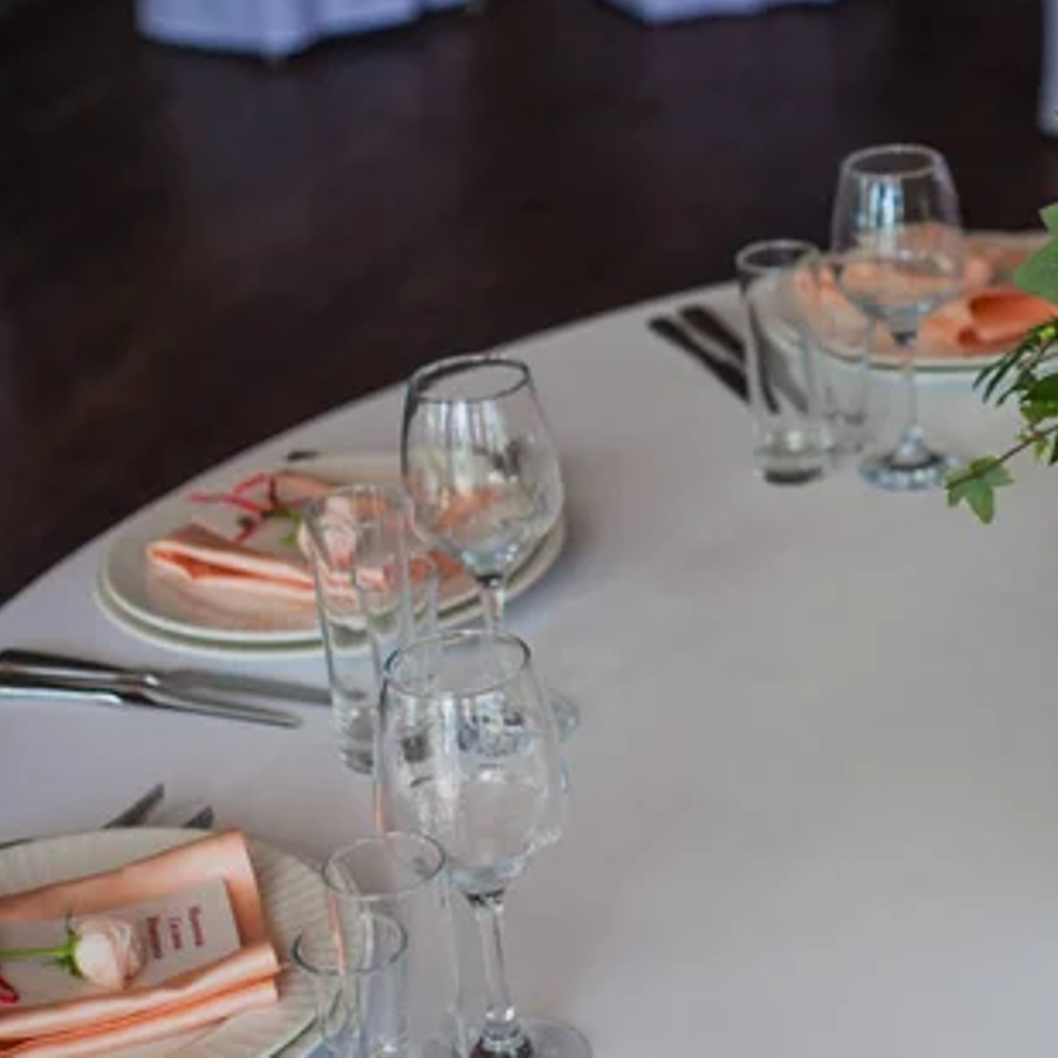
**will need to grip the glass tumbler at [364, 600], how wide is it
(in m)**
0.06 m

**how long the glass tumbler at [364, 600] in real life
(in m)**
0.14 m

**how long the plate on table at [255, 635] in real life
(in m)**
0.24 m

